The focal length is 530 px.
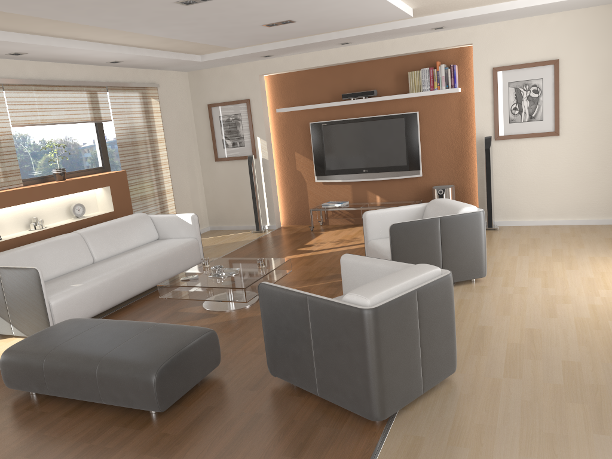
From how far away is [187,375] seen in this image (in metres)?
3.20

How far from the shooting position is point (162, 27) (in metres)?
4.63

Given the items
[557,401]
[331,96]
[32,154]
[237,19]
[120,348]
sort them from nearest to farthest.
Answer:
[557,401] < [120,348] < [237,19] < [32,154] < [331,96]

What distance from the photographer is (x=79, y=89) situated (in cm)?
625

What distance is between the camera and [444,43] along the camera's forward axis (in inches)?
262

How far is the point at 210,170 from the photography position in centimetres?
844

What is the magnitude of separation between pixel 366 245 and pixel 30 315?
10.0 feet

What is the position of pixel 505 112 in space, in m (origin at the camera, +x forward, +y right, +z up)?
(6.56, 2.47, 1.45)

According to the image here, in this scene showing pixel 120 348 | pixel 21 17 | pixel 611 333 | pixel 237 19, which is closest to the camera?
pixel 120 348

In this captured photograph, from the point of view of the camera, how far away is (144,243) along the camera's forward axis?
6189mm

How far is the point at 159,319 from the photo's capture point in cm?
470

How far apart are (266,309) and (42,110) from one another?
4080mm

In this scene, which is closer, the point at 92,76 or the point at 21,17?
the point at 21,17

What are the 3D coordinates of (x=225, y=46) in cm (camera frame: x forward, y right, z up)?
(606, -93, 209)

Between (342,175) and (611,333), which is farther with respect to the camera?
(342,175)

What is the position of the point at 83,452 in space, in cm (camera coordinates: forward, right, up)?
(279, -117, -117)

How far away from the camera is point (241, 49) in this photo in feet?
22.6

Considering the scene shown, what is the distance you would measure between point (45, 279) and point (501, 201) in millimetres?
5353

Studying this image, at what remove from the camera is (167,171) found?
7.70m

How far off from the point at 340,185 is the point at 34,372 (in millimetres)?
5323

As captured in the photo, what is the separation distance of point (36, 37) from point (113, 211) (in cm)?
235

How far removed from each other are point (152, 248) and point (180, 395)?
2972mm

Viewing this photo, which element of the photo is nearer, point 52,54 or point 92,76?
point 52,54
